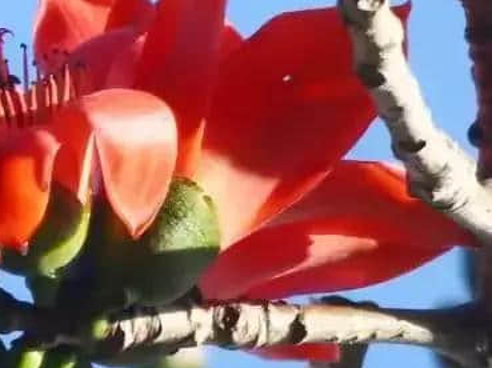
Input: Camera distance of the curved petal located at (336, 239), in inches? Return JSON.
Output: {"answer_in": 36.3}
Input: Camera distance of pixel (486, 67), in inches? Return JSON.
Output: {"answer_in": 34.2}
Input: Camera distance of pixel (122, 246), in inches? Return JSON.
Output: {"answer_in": 35.4}
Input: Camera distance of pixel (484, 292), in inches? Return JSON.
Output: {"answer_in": 35.6}
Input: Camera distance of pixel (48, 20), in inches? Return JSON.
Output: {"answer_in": 38.4}
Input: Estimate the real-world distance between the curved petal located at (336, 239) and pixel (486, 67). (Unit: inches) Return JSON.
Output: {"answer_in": 3.5}
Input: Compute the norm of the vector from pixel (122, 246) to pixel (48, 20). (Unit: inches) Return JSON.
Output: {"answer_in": 4.4}
